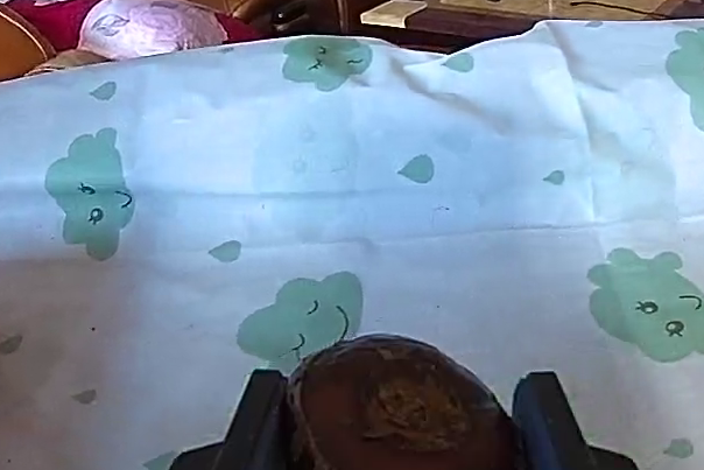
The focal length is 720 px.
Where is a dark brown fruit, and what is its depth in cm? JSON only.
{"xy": [405, 461], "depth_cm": 10.1}
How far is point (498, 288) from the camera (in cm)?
26.5
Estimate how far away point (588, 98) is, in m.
0.293
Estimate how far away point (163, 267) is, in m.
0.297
